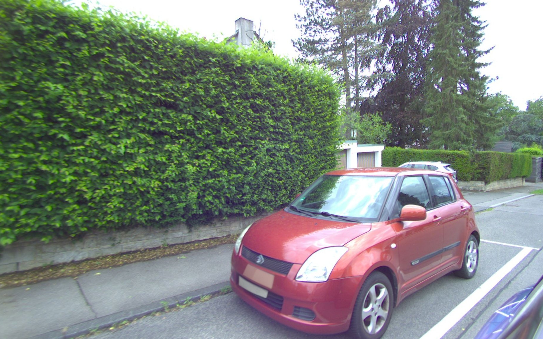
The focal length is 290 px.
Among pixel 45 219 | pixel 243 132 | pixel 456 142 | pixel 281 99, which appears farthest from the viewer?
pixel 456 142

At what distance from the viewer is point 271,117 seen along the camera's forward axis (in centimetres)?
569

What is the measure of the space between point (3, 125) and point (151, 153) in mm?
1669

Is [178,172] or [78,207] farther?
[178,172]

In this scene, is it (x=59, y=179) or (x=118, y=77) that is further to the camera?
(x=118, y=77)

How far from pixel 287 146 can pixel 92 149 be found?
130 inches

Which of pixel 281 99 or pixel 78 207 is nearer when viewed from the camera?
pixel 78 207

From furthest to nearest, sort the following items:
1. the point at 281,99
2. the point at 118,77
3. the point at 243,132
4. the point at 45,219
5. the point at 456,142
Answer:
the point at 456,142
the point at 281,99
the point at 243,132
the point at 118,77
the point at 45,219

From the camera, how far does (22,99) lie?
11.0 feet

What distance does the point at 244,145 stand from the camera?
216 inches

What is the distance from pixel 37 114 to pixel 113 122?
2.78 feet

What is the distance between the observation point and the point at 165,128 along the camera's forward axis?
14.7 ft

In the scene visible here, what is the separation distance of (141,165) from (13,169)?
139 centimetres

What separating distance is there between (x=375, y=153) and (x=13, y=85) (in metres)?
18.6

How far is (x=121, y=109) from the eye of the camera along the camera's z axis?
4.10m

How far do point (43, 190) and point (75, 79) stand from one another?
1393 mm

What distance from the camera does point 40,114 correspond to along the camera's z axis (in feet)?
11.3

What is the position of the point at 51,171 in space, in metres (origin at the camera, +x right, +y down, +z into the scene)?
(-2.70, 0.02, 3.59)

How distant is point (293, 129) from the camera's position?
612 centimetres

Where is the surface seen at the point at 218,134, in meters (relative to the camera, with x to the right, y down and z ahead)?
(-0.92, -0.58, 5.02)

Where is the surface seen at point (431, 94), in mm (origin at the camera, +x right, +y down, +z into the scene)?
(10715, -4817, 19689)

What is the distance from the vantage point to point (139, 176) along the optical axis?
4312 millimetres

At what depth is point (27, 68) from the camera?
3.34 metres
